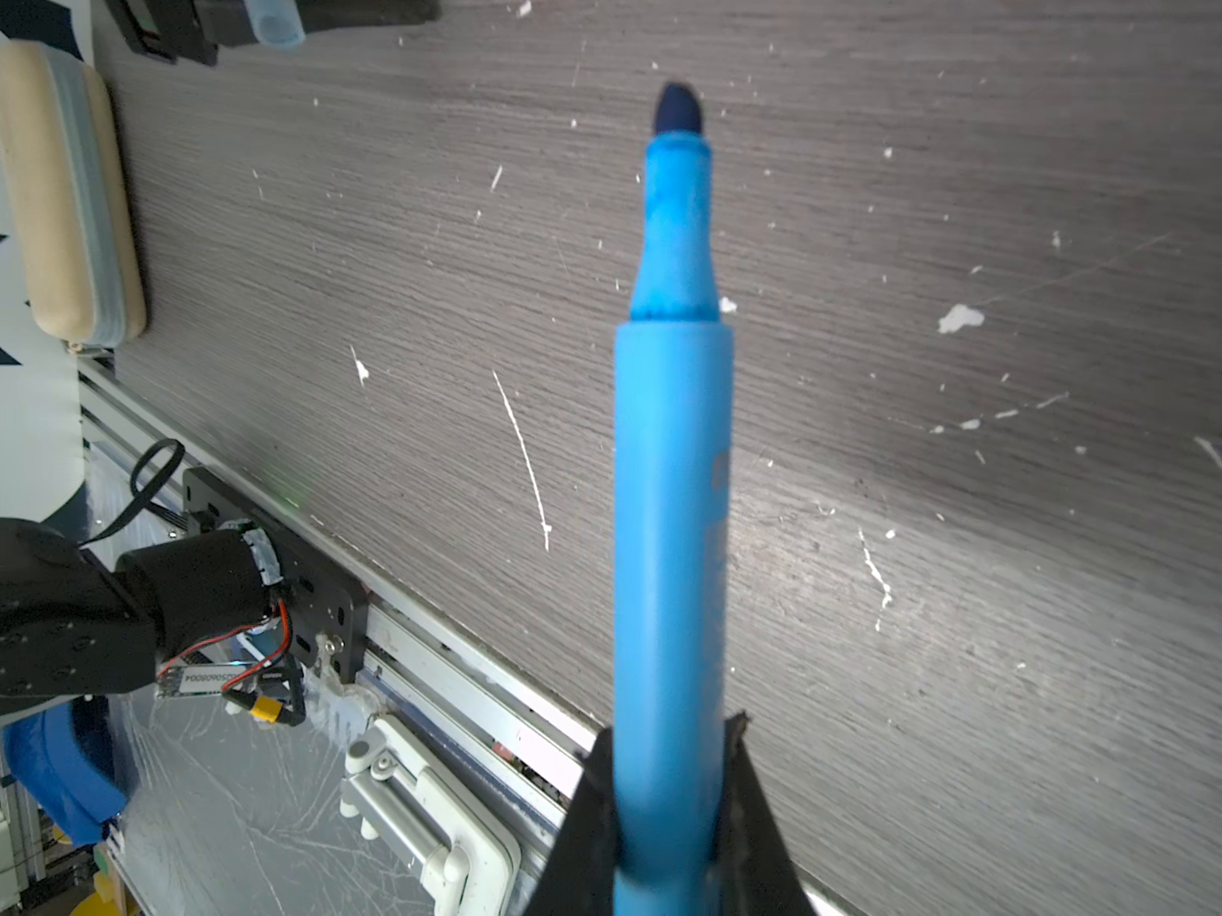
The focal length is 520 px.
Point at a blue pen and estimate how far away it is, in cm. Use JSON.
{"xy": [675, 344], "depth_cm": 5.9}
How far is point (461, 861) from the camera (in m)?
0.252
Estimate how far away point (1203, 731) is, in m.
0.136
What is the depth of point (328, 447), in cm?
30.4
